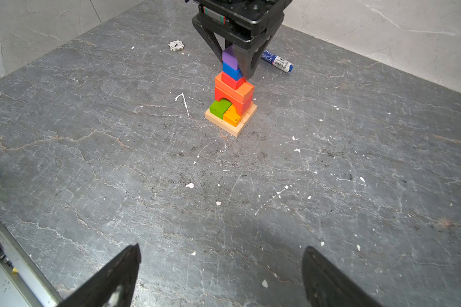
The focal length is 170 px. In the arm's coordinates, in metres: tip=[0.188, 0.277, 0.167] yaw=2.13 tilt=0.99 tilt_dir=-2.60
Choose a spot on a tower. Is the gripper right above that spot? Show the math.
Tower: pixel (235, 91)
Spot straight below the gripper: (216, 257)
Gap right in the image: about 0.027 m
Gap up in the image: about 0.215 m
Image right, in the arm's axes = (cos(yaw), sin(yaw)) = (cos(2.13), sin(2.13)) = (-0.531, 0.848)
Image up, in the arm's axes = (-sin(yaw), cos(yaw)) = (-0.848, -0.531)
Move = gap right * image right + gap up * image up = 0.027 * (-0.531, 0.848) + 0.215 * (-0.848, -0.531) = (-0.197, -0.091) m
New position = tip + move = (0.188, 0.277) + (-0.197, -0.091) = (-0.009, 0.186) m
Length of the move = sqrt((-0.197)^2 + (-0.091)^2) = 0.217 m
Lined up (within 0.02 m)? 0.217 >= 0.02, so no
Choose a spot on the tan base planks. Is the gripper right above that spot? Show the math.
Tan base planks: pixel (229, 127)
Spot straight below the gripper: (216, 257)
Gap right in the image: about 0.022 m
Gap up in the image: about 0.192 m
Image right, in the arm's axes = (cos(yaw), sin(yaw)) = (cos(2.13), sin(2.13)) = (-0.531, 0.848)
Image up, in the arm's axes = (-sin(yaw), cos(yaw)) = (-0.848, -0.531)
Move = gap right * image right + gap up * image up = 0.022 * (-0.531, 0.848) + 0.192 * (-0.848, -0.531) = (-0.174, -0.083) m
New position = tip + move = (0.188, 0.277) + (-0.174, -0.083) = (0.014, 0.194) m
Length of the move = sqrt((-0.174)^2 + (-0.083)^2) = 0.193 m
Lined up (within 0.02 m)? 0.193 >= 0.02, so no
